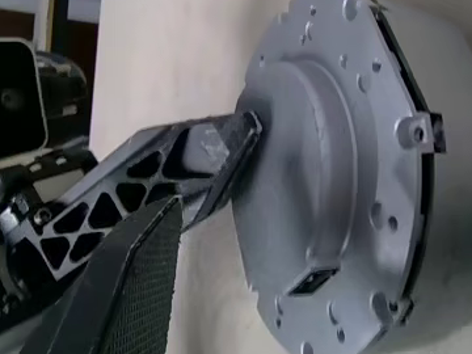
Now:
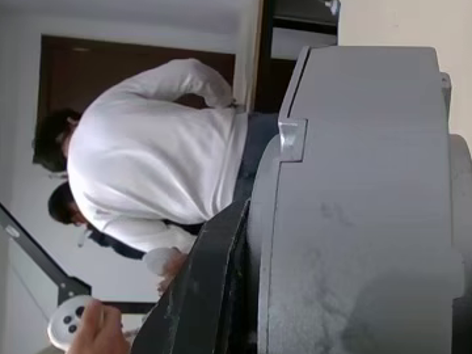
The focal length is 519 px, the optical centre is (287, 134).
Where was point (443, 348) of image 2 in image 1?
on the gripper
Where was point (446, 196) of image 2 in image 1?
moved
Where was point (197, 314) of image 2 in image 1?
on the gripper
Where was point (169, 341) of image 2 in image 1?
on the gripper
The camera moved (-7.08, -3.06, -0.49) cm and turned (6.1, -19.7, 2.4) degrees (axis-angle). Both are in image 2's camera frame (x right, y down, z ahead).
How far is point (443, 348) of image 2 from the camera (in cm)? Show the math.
Match in image 1: it moves with the camera, so can't triangulate
Estimated depth ≈ 6.5 cm
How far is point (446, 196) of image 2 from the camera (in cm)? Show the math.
Match in image 1: it moved, so can't triangulate
Estimated depth ≈ 7.0 cm
